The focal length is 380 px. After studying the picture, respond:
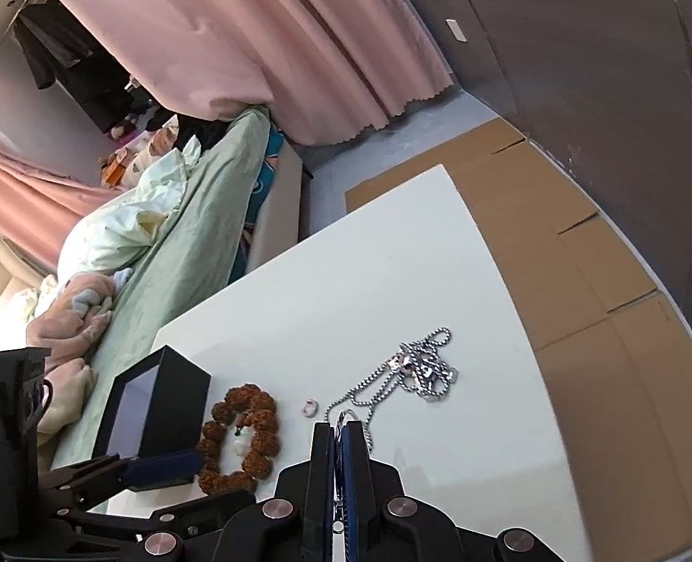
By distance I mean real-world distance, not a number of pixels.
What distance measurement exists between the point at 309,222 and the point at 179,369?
119.6 centimetres

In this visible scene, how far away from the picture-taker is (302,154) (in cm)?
178.3

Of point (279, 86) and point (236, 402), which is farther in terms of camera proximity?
point (279, 86)

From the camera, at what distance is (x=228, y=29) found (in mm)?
1287

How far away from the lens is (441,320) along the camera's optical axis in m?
0.235

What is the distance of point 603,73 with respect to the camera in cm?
43.7

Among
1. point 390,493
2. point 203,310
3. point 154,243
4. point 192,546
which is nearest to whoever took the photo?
point 192,546

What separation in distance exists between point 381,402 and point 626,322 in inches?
23.20

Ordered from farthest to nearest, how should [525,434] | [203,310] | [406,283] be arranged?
[203,310] → [406,283] → [525,434]

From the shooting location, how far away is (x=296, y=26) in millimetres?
1277

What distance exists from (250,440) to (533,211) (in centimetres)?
86.0

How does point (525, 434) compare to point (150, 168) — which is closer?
point (525, 434)

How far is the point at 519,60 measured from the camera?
750 millimetres

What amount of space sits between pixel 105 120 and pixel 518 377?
2.527 metres

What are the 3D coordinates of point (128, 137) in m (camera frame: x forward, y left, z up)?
(2.231, 1.520, 1.092)

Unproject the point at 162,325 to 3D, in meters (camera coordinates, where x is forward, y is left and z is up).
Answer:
(0.544, 0.291, -0.063)

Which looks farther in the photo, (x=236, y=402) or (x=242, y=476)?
(x=236, y=402)

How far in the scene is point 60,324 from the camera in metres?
0.589

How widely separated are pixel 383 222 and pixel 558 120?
2.325 ft

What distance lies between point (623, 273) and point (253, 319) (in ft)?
2.278

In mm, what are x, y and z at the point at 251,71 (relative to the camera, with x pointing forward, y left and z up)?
(1403, 387, 914)

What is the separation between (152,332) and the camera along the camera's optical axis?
53.1cm

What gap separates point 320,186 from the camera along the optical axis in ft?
5.401
